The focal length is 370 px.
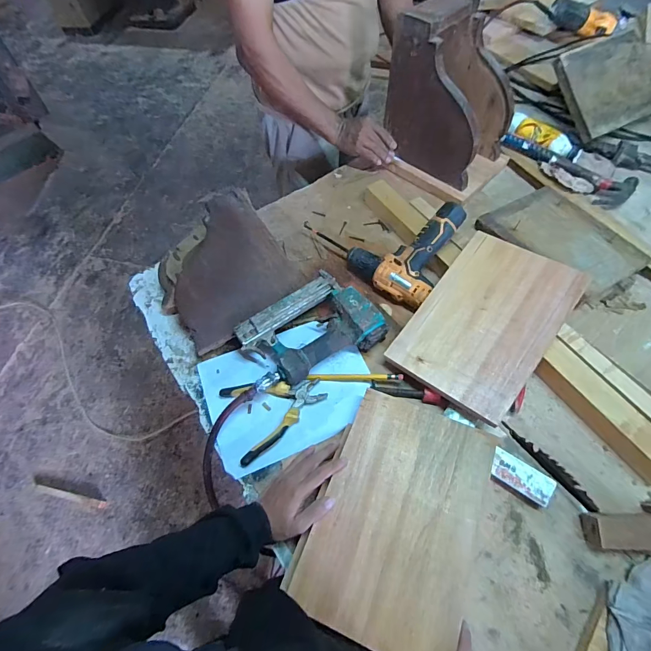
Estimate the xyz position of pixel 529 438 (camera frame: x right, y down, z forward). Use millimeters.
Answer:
(320, 178, 573)

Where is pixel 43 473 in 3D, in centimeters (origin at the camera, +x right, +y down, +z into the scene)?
(-103.1, 54.6, 135.7)

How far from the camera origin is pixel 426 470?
516 mm

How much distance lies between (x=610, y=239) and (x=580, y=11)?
2.641 feet

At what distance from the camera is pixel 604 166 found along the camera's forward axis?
88.0 centimetres

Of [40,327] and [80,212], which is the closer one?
[40,327]

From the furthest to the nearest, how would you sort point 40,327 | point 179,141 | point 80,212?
point 179,141, point 80,212, point 40,327

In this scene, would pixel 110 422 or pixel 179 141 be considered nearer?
pixel 110 422

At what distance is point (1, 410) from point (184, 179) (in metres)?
1.445

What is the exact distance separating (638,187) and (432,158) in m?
0.464

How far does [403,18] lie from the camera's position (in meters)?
0.717

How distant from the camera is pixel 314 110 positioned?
2.778ft

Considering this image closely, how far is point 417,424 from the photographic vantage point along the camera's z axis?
0.553 m

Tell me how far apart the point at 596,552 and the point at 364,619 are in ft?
1.104

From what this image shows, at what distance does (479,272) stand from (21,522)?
1.647 metres

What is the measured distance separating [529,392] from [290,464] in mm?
413

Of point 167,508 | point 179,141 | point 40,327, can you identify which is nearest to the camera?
point 167,508

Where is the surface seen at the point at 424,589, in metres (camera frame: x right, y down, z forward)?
(0.123, 0.327, 0.447)

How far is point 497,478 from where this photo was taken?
53.7 cm

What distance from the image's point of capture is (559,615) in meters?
0.460

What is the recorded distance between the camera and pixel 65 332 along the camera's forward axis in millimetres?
1697

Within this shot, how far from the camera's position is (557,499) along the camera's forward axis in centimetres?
53.4

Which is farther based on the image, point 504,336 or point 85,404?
point 85,404
